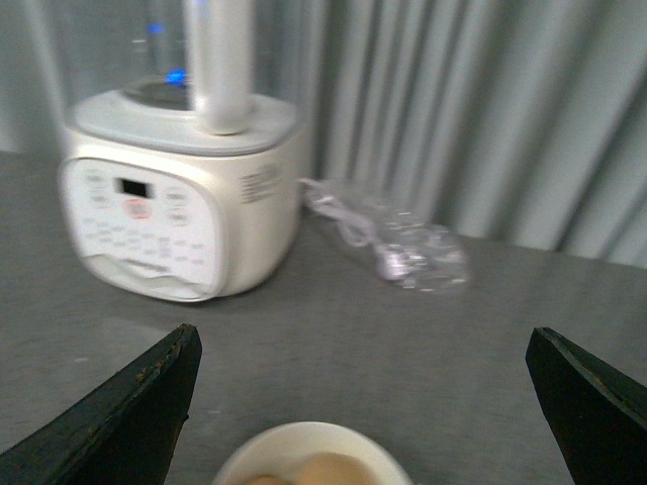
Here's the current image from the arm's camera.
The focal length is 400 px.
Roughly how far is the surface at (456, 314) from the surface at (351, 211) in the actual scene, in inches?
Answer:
7.7in
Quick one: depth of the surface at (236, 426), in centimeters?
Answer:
30.4cm
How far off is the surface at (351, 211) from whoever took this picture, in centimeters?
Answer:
55.5cm
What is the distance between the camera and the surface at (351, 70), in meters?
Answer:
0.499m
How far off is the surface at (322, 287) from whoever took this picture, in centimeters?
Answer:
46.1cm
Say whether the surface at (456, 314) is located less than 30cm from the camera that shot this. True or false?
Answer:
false
